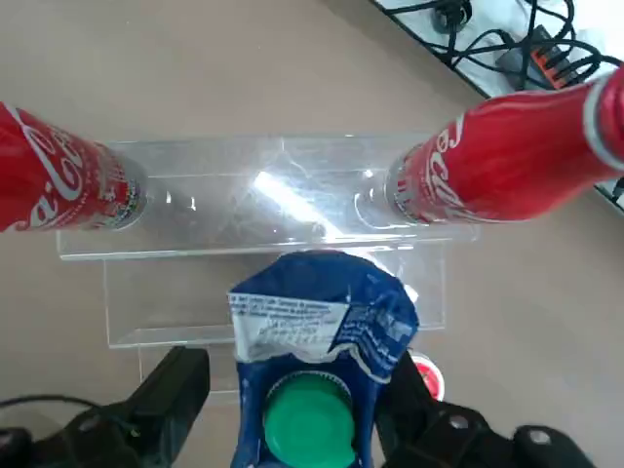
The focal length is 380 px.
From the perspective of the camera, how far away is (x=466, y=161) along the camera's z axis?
144 mm

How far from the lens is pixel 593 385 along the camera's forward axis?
437 mm

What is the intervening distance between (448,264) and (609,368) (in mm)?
232

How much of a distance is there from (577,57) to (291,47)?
302mm

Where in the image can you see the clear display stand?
[229, 186]

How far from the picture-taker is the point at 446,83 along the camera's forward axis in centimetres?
41.2

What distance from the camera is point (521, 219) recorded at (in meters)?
0.145

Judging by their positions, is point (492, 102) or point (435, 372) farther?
point (435, 372)

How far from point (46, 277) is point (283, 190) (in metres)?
0.301

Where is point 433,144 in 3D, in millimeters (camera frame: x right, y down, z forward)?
(55, -44, 176)

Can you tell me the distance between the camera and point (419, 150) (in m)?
0.200

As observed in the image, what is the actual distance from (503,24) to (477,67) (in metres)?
0.055

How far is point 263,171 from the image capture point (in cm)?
25.4

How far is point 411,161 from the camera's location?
20.6 centimetres

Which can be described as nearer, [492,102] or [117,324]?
[492,102]

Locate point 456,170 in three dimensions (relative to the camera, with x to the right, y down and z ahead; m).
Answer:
(0.057, -0.027, 0.150)

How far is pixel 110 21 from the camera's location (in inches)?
15.18

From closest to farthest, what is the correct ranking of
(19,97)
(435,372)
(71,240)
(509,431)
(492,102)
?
(492,102) → (71,240) → (435,372) → (19,97) → (509,431)

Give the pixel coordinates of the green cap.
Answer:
(310, 422)
